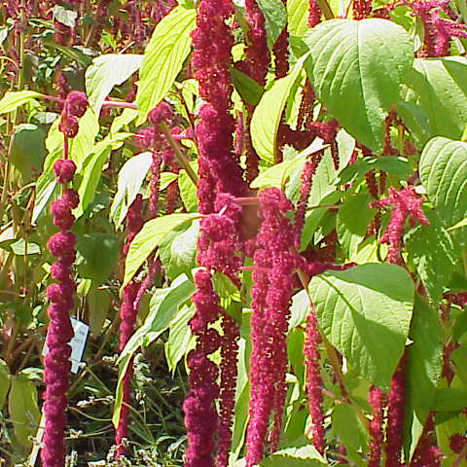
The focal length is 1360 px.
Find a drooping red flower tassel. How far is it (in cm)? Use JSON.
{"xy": [269, 321], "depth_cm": 142.2}
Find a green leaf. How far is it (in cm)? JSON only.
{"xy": [422, 369], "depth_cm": 162.1}
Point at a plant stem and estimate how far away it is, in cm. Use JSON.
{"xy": [178, 153], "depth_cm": 189.4}
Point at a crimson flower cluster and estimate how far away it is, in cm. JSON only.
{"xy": [399, 218], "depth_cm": 156.5}
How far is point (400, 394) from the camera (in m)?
1.611
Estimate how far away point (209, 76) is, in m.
1.574
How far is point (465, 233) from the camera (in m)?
1.696
